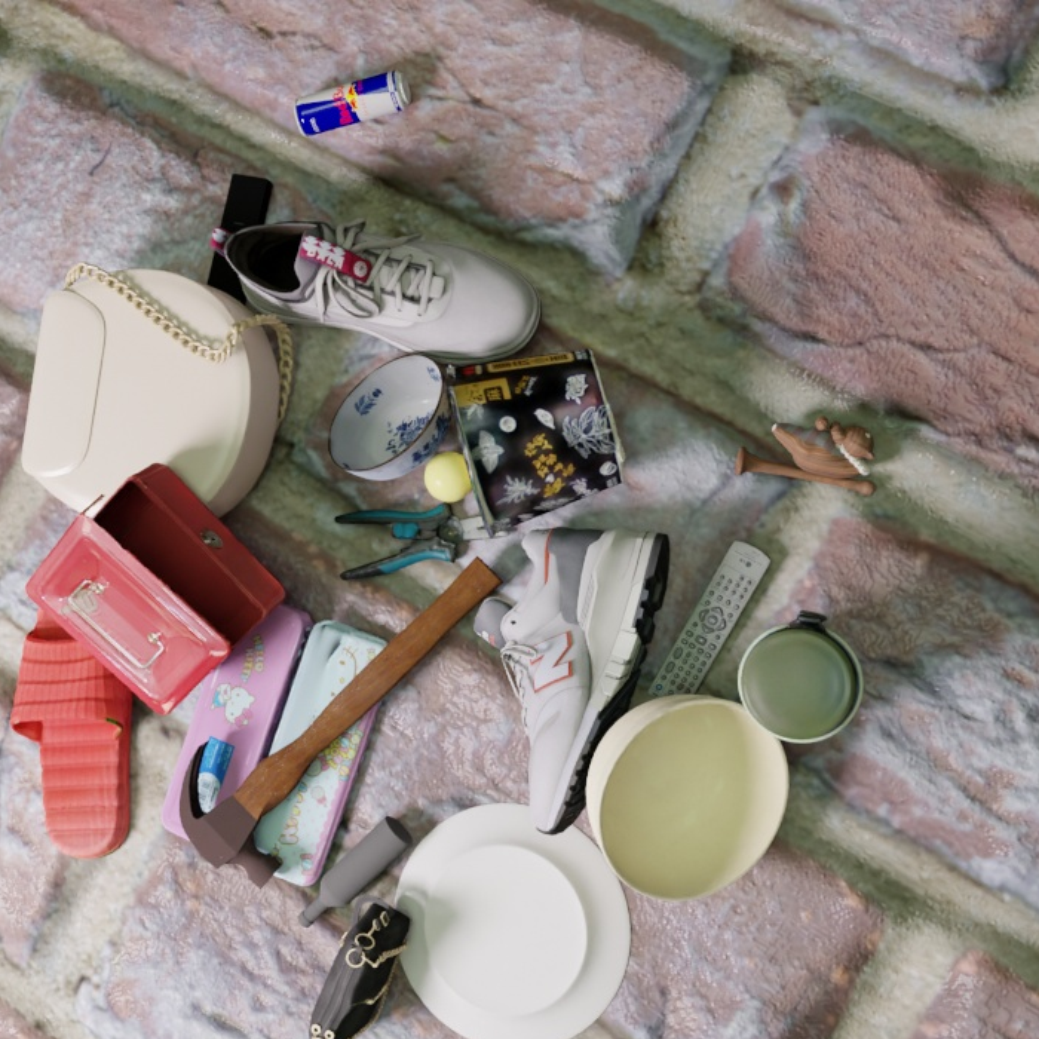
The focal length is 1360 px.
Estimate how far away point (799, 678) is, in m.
0.859
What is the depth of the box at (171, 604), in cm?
107.0
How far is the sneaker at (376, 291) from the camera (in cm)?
106.6
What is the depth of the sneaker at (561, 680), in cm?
103.2
